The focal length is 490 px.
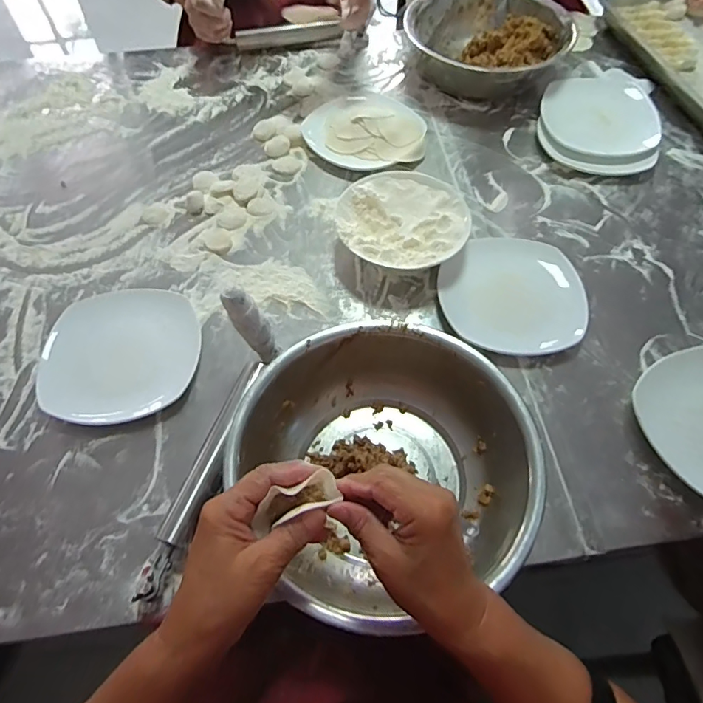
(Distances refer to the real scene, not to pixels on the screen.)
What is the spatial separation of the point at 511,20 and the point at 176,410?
880 millimetres

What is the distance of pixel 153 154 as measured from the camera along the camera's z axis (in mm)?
781

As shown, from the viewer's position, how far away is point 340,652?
441 millimetres

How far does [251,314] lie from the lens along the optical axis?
509 mm

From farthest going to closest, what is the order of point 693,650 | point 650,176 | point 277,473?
1. point 650,176
2. point 693,650
3. point 277,473

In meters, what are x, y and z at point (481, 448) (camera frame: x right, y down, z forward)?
(0.134, 0.100, 0.508)

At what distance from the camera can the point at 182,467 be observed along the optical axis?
52.3 centimetres

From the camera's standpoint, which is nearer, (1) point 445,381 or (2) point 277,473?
(2) point 277,473

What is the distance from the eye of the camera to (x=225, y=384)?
1.878 ft

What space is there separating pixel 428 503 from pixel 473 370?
21.0cm

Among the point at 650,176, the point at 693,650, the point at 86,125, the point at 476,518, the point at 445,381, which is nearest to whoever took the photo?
the point at 476,518

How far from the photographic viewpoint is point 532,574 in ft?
2.823

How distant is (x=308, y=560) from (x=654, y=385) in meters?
0.418

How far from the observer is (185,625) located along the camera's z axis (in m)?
0.297

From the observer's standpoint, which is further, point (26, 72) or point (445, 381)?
point (26, 72)

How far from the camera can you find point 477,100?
847mm

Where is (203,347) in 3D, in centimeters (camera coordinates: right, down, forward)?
(-17.9, -0.5, 59.6)

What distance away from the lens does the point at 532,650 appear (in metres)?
0.325

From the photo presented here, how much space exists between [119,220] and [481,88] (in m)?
0.615

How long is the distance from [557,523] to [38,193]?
82.1 centimetres

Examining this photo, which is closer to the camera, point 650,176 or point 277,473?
point 277,473

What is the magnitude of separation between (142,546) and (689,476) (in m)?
0.553

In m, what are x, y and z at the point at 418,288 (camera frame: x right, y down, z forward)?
(0.087, -0.082, 0.641)
